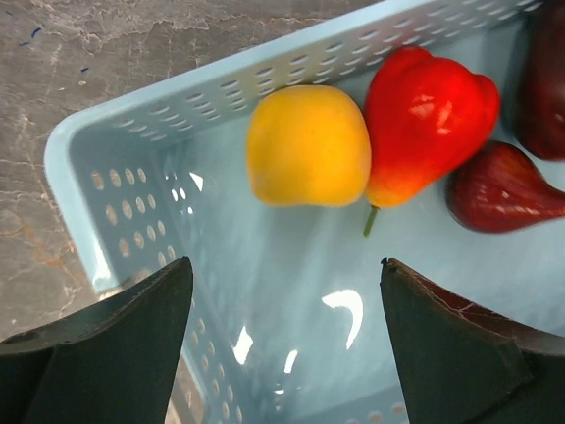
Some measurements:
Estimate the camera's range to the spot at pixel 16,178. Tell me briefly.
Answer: Looking through the camera, the spot at pixel 16,178 is about 222 millimeters away.
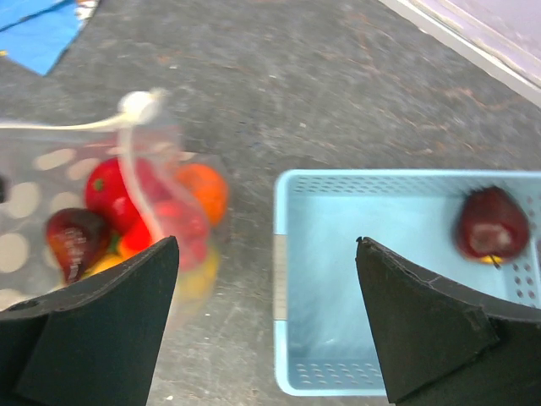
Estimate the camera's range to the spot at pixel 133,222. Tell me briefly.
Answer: Looking through the camera, the spot at pixel 133,222 is about 289 millimeters away.
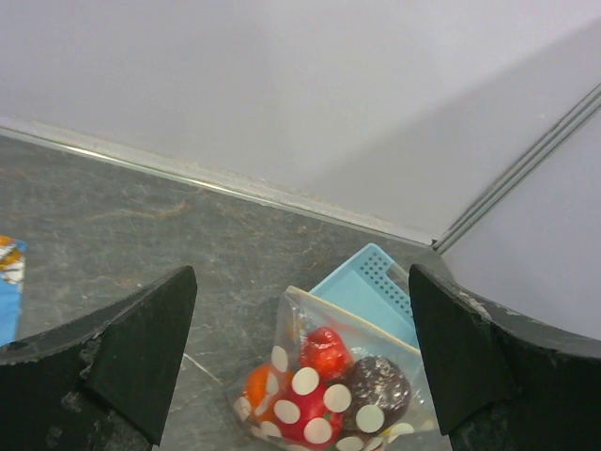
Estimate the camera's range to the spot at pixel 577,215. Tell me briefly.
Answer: Looking through the camera, the spot at pixel 577,215 is about 837 millimeters away.
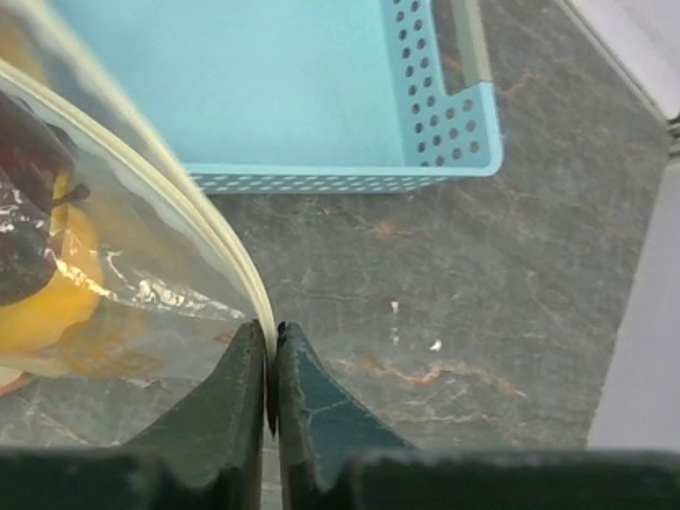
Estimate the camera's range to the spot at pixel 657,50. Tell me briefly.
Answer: Looking through the camera, the spot at pixel 657,50 is about 705 millimeters away.
